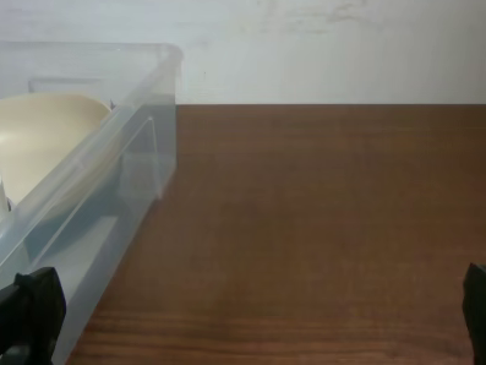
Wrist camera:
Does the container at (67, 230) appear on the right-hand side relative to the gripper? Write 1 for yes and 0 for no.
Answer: 0
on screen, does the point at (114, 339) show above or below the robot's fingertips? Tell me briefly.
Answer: In the image, the point at (114, 339) is below the robot's fingertips.
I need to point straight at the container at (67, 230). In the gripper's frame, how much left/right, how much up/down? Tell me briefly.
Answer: Shift 0.108 m to the left and 0.069 m down.
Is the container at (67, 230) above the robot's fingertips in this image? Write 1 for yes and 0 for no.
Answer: 1.
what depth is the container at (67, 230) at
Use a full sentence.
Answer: In this image, the depth of the container at (67, 230) is roughly 0.228 m.
